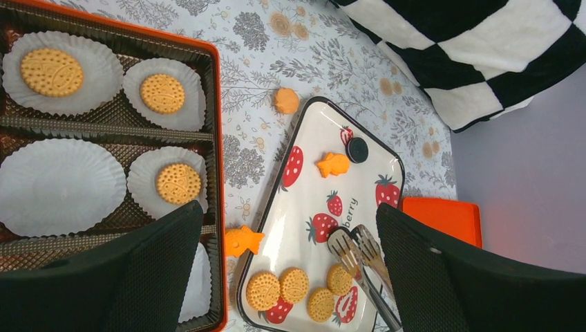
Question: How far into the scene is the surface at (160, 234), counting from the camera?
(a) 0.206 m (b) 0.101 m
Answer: b

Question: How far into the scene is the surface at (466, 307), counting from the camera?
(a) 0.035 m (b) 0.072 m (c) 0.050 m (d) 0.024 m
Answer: b

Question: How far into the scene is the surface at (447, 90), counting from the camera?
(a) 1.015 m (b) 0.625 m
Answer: b

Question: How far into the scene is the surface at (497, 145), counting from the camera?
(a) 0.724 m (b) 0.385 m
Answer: a

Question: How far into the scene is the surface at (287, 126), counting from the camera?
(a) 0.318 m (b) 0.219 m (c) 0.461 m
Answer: c

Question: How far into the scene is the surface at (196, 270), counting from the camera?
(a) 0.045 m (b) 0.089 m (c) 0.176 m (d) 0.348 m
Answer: d

